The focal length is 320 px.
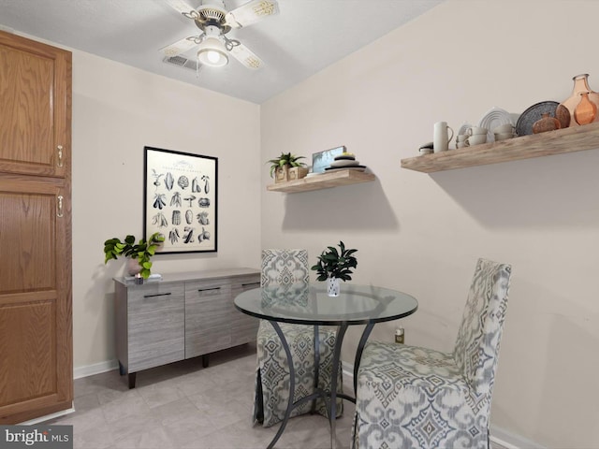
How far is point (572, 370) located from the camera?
1653 mm

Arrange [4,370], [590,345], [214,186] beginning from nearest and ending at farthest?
[590,345], [4,370], [214,186]

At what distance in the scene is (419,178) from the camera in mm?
2328

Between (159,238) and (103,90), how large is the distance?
1440 millimetres

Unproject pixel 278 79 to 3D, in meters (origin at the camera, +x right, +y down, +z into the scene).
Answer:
(-0.22, -1.51, 3.30)

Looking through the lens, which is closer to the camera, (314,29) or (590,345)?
(590,345)

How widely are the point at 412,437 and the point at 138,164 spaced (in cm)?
307

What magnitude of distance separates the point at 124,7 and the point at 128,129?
109cm

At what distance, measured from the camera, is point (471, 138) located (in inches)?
69.7

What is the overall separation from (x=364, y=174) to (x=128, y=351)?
2.36 meters

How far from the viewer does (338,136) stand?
2.96 m

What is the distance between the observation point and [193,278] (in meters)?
2.88

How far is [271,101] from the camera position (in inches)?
148

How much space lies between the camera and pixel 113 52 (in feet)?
9.17

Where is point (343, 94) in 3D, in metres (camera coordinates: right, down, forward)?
(0.41, -1.20, 2.91)

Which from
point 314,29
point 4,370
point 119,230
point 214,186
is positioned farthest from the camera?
point 214,186

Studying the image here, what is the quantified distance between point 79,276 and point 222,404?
1671 millimetres

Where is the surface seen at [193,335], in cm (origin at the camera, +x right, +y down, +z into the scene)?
(-95, 100, 284)

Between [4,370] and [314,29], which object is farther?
[314,29]

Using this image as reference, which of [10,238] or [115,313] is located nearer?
[10,238]

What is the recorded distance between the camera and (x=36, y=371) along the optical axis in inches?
79.7

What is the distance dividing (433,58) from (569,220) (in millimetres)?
1385

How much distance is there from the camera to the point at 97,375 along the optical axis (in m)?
2.79
